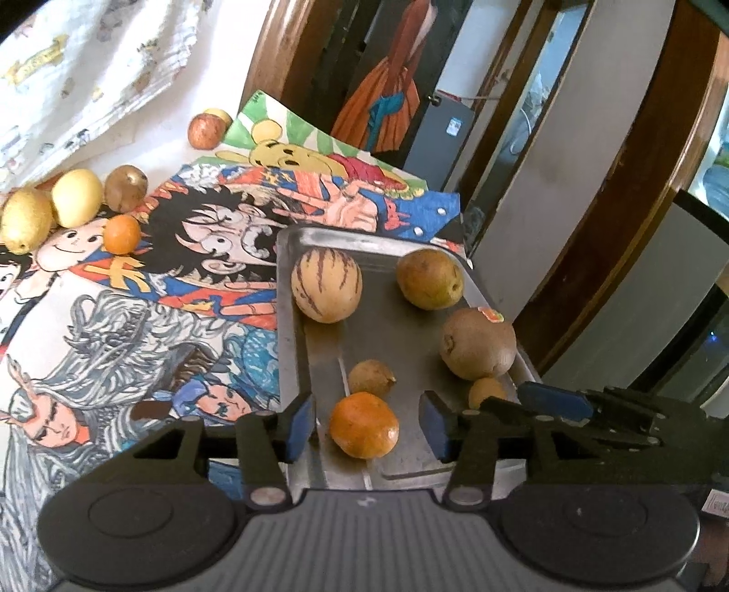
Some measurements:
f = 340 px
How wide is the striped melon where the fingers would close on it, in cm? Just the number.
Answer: 4.9
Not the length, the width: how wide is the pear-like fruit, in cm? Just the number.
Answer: 5.4
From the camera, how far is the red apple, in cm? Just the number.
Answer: 41.6
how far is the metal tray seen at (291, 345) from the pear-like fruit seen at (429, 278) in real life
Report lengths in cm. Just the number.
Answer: 12.5
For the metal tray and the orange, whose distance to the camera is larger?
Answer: metal tray
